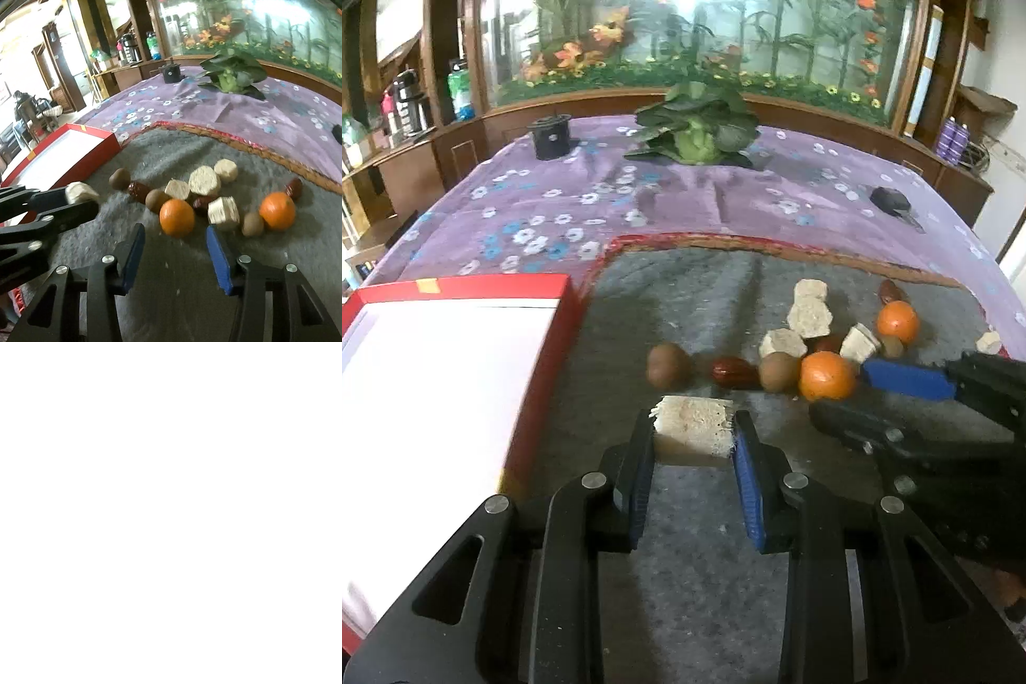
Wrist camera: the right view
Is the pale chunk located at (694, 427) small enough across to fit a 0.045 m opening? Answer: Yes.
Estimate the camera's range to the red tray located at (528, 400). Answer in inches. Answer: About 5.2 in.
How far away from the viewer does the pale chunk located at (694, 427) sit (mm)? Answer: About 105 mm.
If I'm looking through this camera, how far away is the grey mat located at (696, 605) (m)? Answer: About 0.106 m.
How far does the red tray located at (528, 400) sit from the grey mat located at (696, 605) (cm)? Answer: About 11.9 cm.
